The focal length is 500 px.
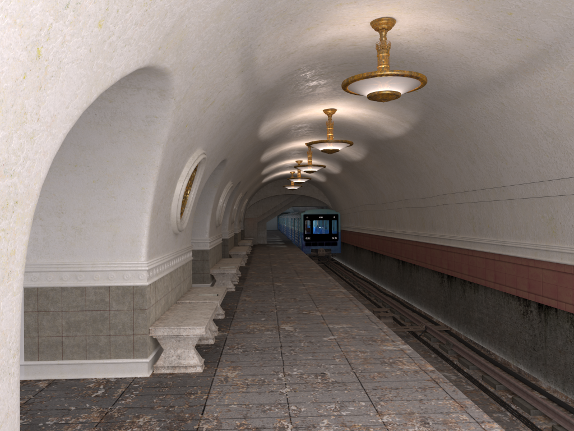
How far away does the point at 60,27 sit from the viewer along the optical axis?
2.28 meters

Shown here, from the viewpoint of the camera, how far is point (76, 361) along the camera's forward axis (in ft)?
17.3

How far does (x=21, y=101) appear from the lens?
2.23 metres

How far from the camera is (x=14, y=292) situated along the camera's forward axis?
2517 mm

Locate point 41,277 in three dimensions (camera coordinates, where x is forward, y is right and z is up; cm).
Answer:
(528, -261, -66)

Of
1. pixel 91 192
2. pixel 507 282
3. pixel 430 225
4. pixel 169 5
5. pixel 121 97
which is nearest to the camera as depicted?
pixel 169 5

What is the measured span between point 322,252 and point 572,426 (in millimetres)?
20956

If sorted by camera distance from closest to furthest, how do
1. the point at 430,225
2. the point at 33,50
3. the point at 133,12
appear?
the point at 33,50
the point at 133,12
the point at 430,225

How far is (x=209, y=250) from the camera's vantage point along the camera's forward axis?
1137 centimetres

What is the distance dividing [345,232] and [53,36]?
24.7 m

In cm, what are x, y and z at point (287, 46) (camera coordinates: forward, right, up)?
(597, 1, 203)

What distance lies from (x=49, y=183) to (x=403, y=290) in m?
12.7

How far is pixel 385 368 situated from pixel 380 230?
43.3 ft

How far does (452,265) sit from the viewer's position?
11484 millimetres

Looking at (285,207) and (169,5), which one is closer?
(169,5)

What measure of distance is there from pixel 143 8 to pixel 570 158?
19.2ft

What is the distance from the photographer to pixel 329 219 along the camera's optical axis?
1064 inches

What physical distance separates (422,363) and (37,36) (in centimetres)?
503

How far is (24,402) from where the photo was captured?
459 centimetres

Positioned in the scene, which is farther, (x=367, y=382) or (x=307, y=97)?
(x=307, y=97)

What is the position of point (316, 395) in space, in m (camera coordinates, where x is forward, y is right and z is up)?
(4.68, 0.28, -1.70)

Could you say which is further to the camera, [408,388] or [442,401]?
[408,388]

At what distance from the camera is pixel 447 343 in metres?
10.1
